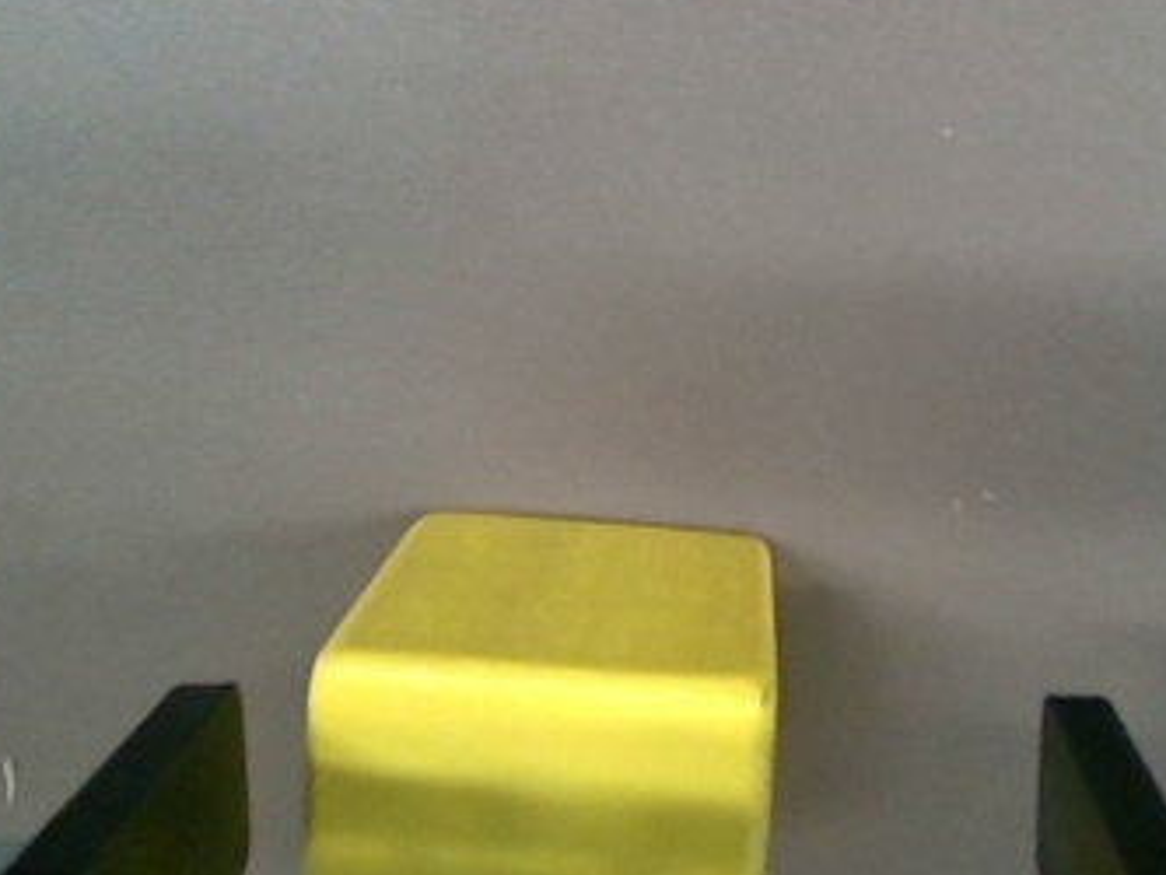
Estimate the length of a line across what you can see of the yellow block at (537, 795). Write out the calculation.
Real span ≈ 4.7 cm
Edge pixels: (313, 788), (768, 803)
Span in the image = √((768 − 313)² + (803 − 788)²) = 455 px
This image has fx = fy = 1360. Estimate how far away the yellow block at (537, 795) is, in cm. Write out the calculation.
Distance = focal length × real span / span in the image = 1360 × 4.7 / 455 = 14.0 cm
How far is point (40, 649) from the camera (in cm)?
19.3
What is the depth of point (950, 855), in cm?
19.5
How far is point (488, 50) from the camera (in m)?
0.183
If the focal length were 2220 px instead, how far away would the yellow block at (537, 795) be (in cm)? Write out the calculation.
Distance = focal length × real span / span in the image = 2220 × 4.7 / 455 = 22.9 cm
